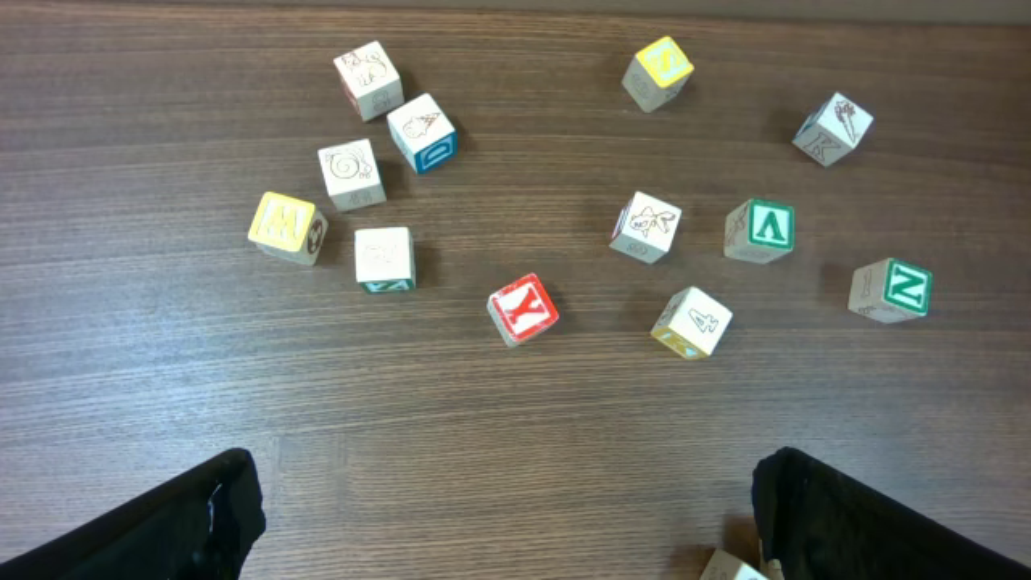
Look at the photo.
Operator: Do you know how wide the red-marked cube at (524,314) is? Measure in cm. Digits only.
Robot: 3
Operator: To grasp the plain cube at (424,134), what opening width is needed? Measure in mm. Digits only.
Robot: 34
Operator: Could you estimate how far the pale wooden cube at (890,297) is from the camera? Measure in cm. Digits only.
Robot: 31
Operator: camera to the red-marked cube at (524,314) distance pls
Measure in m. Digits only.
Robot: 0.29
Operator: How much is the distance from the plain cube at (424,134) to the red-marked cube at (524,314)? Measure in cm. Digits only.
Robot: 12
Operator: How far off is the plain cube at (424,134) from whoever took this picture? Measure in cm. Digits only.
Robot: 31
